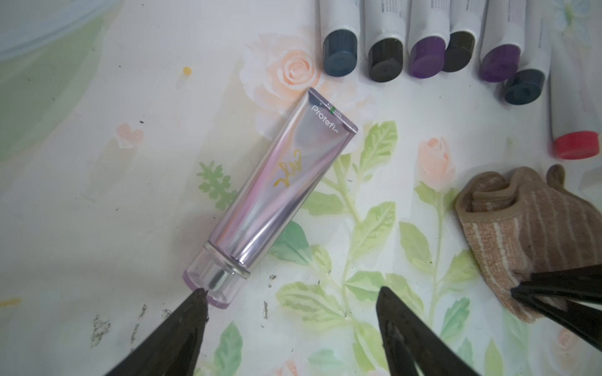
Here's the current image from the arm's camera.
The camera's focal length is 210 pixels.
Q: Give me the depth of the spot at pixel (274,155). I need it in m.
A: approx. 0.150 metres
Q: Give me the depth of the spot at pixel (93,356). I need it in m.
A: approx. 0.126 metres
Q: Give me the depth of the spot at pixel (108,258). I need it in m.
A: approx. 0.132 metres
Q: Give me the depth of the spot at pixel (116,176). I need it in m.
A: approx. 0.137 metres
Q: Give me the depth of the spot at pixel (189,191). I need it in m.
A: approx. 0.146 metres
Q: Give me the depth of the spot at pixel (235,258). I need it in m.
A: approx. 0.133 metres
